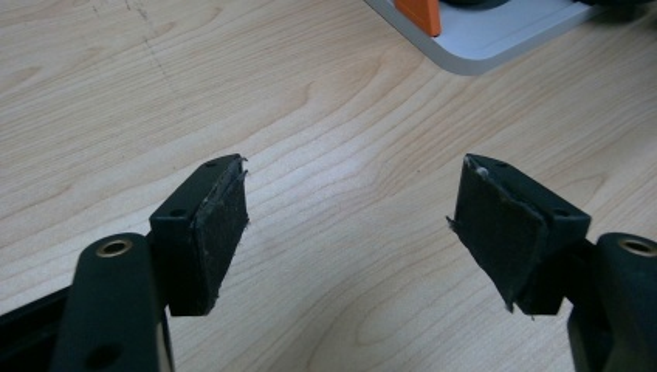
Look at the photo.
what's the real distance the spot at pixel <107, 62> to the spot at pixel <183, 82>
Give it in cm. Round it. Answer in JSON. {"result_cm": 5}
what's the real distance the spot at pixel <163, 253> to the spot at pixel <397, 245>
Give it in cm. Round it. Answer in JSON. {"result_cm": 10}
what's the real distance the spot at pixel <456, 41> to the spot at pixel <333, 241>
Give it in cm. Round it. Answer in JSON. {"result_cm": 15}
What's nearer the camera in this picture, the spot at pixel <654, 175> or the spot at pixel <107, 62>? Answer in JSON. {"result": "spot at pixel <654, 175>"}
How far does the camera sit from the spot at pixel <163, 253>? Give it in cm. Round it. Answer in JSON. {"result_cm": 7}
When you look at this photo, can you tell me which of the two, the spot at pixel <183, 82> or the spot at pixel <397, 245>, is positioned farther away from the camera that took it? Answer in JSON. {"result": "spot at pixel <183, 82>"}
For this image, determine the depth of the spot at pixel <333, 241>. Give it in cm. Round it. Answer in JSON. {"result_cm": 15}
